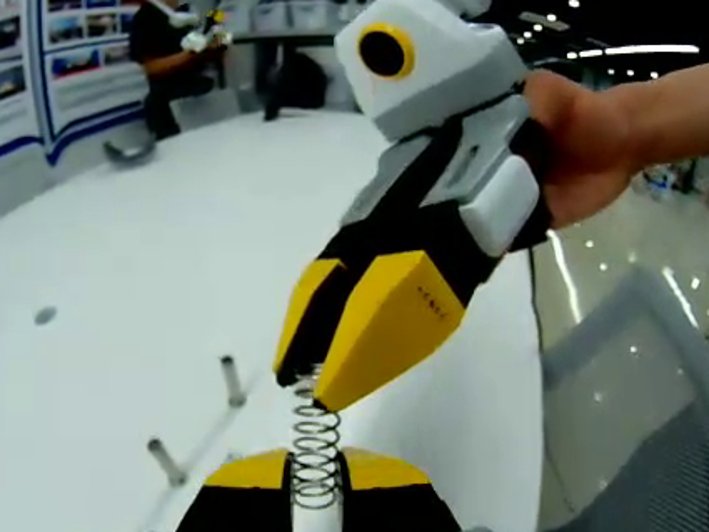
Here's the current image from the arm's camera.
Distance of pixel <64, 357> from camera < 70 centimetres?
yes

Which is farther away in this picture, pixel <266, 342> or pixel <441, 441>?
pixel <266, 342>

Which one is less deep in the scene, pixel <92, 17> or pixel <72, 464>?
pixel <72, 464>

